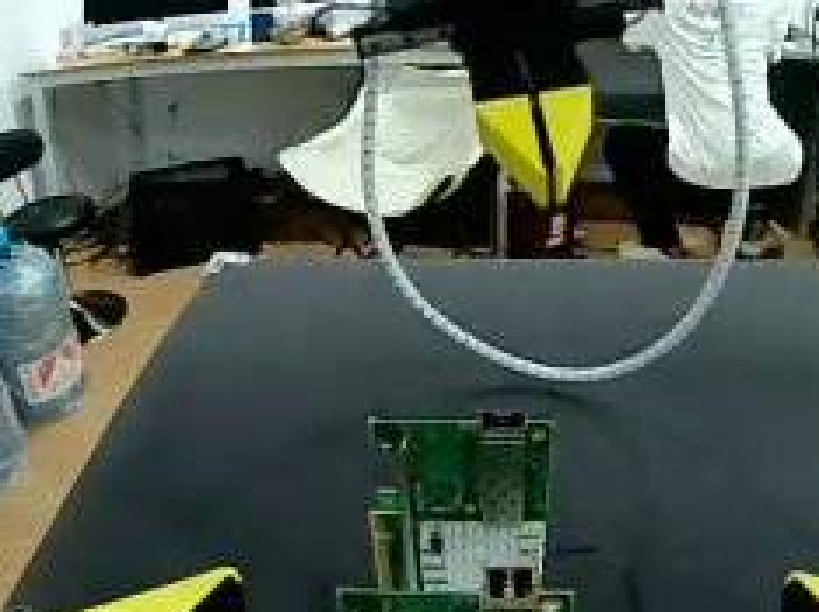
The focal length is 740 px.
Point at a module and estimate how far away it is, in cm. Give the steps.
Position in the image: (463, 515)
Edge pixels: (376, 503), (547, 503)
Apparent size = 547 − 376 = 171 px
Actual size ≈ 6.4 cm
Depth = focal length × actual size ÷ apparent size = 740 × 6.4 ÷ 171 = 27.7 cm
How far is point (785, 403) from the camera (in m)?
0.515
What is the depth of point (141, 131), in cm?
291.8
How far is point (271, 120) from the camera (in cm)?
291.0
